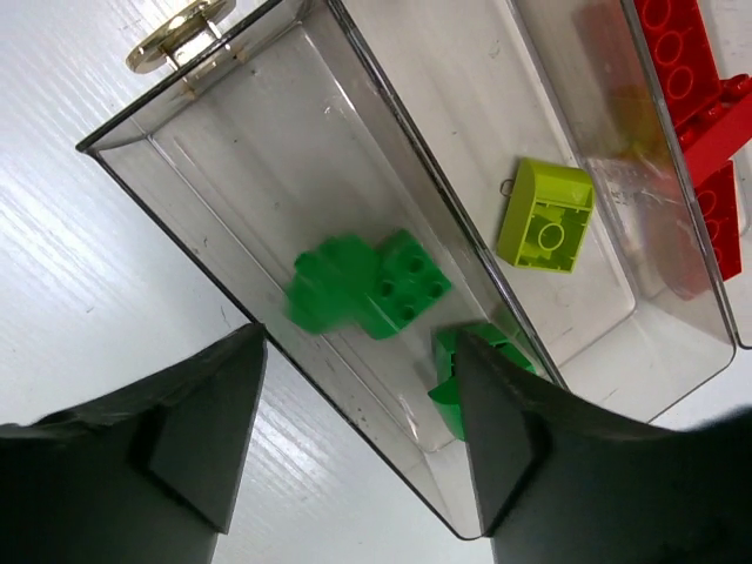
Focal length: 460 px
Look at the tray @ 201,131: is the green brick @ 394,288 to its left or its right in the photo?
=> Right
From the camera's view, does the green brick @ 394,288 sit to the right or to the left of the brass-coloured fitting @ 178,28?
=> Right
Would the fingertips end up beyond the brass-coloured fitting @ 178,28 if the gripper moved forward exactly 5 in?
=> Yes
